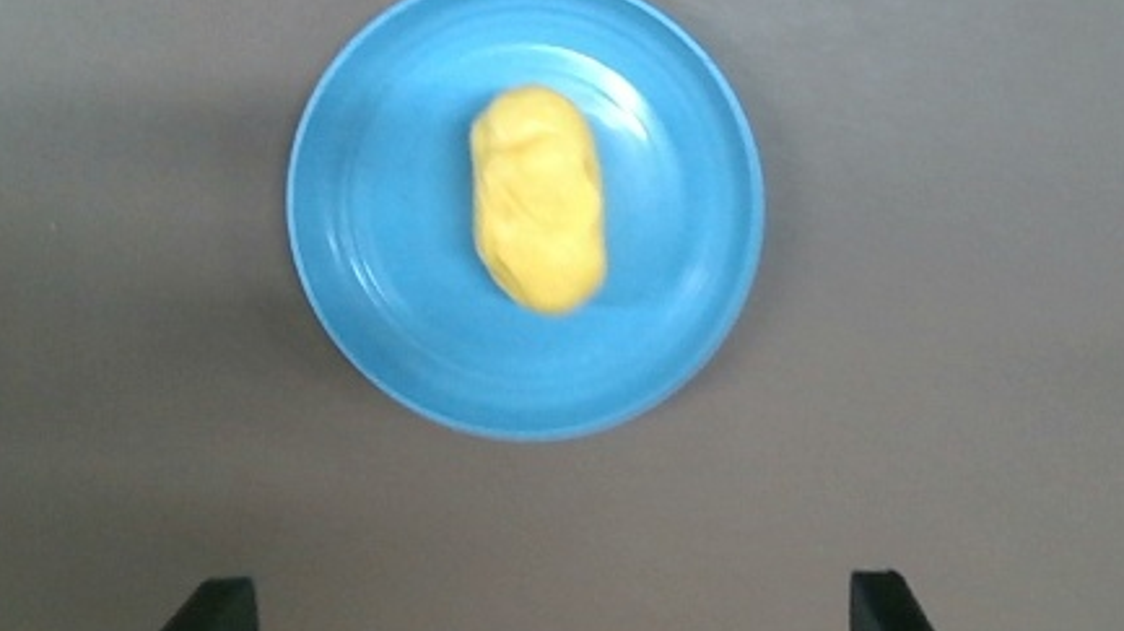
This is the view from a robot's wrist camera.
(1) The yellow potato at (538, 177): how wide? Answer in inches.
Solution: 2.0 in
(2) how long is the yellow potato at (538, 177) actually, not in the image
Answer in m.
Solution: 0.089 m
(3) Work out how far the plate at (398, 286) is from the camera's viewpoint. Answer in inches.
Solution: 17.2 in
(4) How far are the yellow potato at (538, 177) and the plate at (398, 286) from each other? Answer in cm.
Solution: 9.4 cm
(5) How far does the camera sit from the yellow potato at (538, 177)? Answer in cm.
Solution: 38.8 cm
